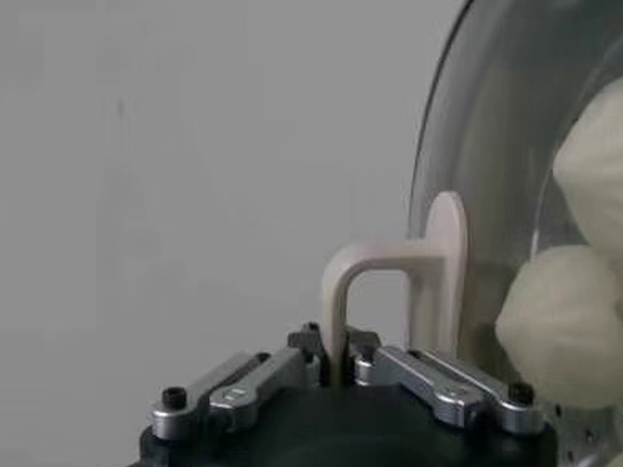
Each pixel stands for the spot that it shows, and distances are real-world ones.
Compute the norm of the vector from the point at (147,65) to the point at (92,107).
=> About 64 millimetres, straight-line.
Check: the point at (61,24) nearer than 300 millimetres to camera?
=> nope
If I'm looking through this camera, how far away is the point at (116,108)?
=> I'd estimate 485 millimetres.
Please compute the straight-line distance between the point at (143,362) and the point at (61,24).
=> About 330 millimetres.
From where this photo was taken, how far away is the point at (161,38)?
=> Estimated at 481 millimetres.
How far is the point at (229,266) from me, looking through this camera?
=> 500 millimetres.
how far away is the point at (147,65) from the camera in this shot
=> 483 millimetres, roughly.
how about the point at (143,362), is it farther than 330 millimetres from the camera
=> yep
